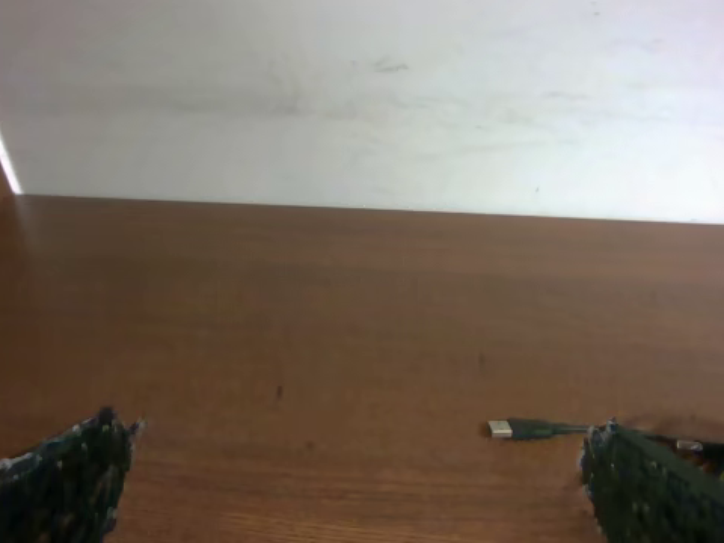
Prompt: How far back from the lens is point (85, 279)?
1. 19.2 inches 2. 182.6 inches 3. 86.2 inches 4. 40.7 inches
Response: 1. 19.2 inches

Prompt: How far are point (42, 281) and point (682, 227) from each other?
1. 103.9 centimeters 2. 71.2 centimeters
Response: 2. 71.2 centimeters

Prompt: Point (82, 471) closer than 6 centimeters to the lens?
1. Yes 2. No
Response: 2. No

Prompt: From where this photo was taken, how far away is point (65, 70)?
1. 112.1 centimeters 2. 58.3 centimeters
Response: 2. 58.3 centimeters

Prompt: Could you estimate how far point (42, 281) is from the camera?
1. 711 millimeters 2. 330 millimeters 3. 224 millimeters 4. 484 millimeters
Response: 4. 484 millimeters

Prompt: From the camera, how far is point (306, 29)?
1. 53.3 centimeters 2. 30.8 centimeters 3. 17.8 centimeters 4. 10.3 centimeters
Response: 1. 53.3 centimeters

